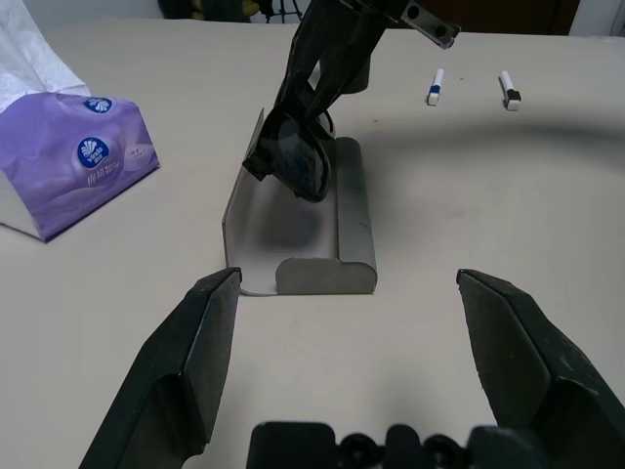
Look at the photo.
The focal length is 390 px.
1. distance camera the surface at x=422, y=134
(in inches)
14.9 inches.
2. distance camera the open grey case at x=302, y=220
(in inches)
10.1 inches.
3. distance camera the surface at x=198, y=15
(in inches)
65.8 inches.
